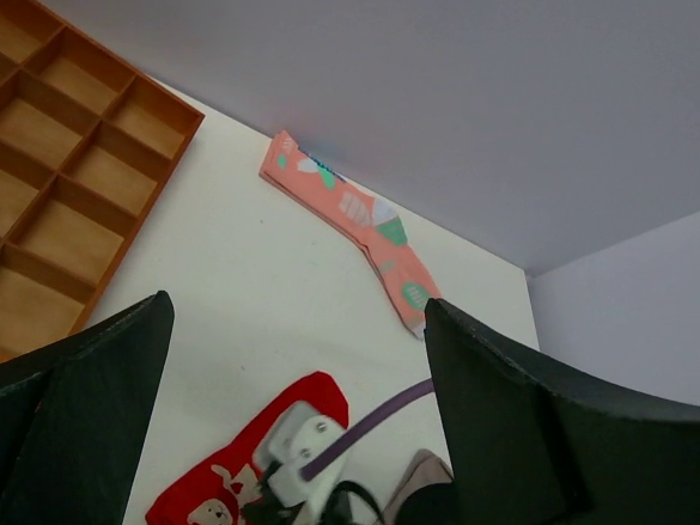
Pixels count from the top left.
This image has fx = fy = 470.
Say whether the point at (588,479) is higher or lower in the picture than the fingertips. The point at (588,479) is lower in the picture.
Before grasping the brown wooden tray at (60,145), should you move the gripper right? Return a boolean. False
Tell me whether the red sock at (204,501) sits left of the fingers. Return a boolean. True
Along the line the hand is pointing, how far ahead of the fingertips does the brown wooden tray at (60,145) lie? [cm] Looks like 31.3 cm.
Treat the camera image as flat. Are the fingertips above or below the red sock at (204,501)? The fingertips appear above the red sock at (204,501) in the camera image.
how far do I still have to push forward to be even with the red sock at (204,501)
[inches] Approx. 0.5 in.
